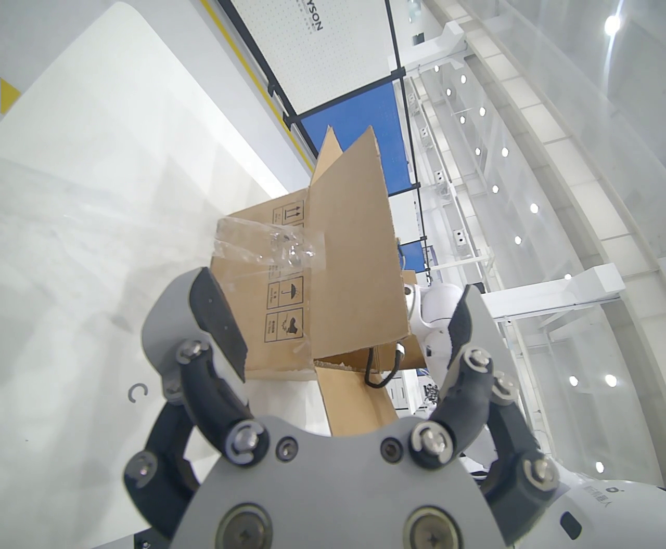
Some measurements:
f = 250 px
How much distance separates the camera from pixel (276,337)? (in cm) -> 26.7 cm
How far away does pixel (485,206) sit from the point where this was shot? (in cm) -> 645.6 cm
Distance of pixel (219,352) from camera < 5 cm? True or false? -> False
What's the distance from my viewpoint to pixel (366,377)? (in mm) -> 375 mm
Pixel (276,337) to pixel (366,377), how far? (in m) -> 0.177 m
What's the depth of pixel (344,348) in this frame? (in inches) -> 8.6 in
